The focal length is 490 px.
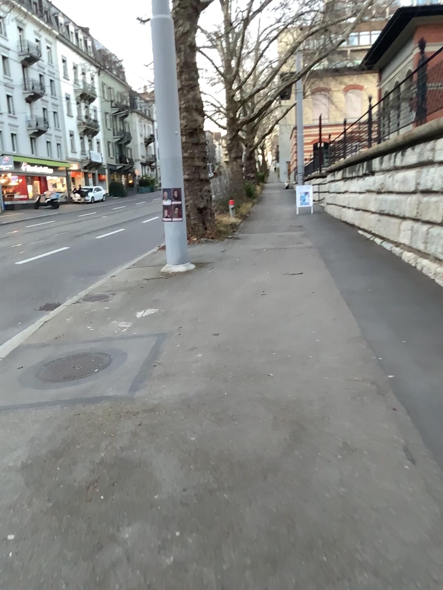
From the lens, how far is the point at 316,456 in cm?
276

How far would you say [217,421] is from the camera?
129 inches

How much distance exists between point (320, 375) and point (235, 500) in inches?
64.7

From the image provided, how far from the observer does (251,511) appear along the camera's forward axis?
7.68 ft

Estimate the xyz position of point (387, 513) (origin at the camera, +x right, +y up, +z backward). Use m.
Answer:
(0.77, -1.04, -2.26)

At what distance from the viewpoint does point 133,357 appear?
4586 mm

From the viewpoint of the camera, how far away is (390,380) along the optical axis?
366 centimetres

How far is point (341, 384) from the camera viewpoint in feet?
12.0

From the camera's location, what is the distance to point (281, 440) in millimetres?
2967

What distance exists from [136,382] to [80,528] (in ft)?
5.68

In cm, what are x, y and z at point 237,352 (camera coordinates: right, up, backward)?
(16, -59, -449)

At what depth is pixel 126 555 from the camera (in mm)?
2137

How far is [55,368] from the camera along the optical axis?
452cm

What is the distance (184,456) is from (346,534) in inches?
41.9

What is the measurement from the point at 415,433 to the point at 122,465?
5.73 feet

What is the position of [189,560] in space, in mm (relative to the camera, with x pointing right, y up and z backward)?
(-133, -1155, -2074)

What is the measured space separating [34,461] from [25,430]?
47 cm
